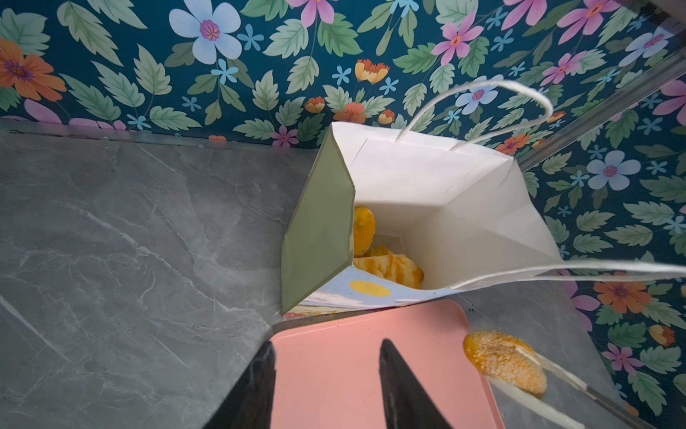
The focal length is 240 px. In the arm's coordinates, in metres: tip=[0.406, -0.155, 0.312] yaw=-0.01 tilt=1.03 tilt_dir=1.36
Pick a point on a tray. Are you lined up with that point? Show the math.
Tray: pixel (334, 370)
Going straight down, the gripper lands at: (259, 365)
Offset right in the image ≈ 0.111 m
Offset up in the image ≈ -0.008 m
Image right, in the arm's axes = (cos(yaw), sin(yaw)) = (cos(-0.01), sin(-0.01)) = (1.000, -0.010)
Image up, in the arm's axes = (-sin(yaw), cos(yaw)) = (0.010, 1.000)
Move = offset right × image right + offset up × image up = 0.111 × (1.000, -0.010) + (-0.008) × (0.010, 1.000) = (0.111, -0.009) m
New position = tip + move = (0.406, -0.155) + (0.111, -0.009) = (0.517, -0.164) m
Distance to move = √(0.111² + (-0.009)²) = 0.111 m
Lined up (within 0.02 m)? 0.111 ≥ 0.02, so no
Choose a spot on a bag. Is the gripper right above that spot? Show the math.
Bag: pixel (427, 186)
Going straight down, the gripper lands at: (259, 365)
Offset right in the image ≈ 0.163 m
Offset up in the image ≈ 0.179 m
Image right, in the arm's axes = (cos(yaw), sin(yaw)) = (cos(-0.01), sin(-0.01)) = (1.000, -0.010)
Image up, in the arm's axes = (-sin(yaw), cos(yaw)) = (0.010, 1.000)
Move = offset right × image right + offset up × image up = 0.163 × (1.000, -0.010) + 0.179 × (0.010, 1.000) = (0.165, 0.177) m
New position = tip + move = (0.406, -0.155) + (0.165, 0.177) = (0.571, 0.022) m
Distance to move = √(0.165² + 0.177²) = 0.242 m
Lined up (within 0.02 m)? 0.242 ≥ 0.02, so no
